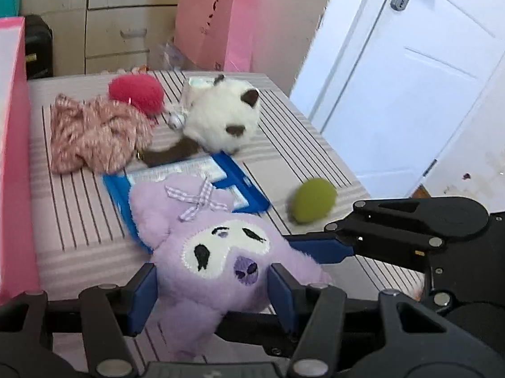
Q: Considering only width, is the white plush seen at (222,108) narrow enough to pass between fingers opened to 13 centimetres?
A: Yes.
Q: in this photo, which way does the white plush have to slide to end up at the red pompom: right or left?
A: Left.
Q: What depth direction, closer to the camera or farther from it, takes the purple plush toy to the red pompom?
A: Farther.
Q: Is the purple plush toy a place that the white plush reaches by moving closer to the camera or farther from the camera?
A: Closer.
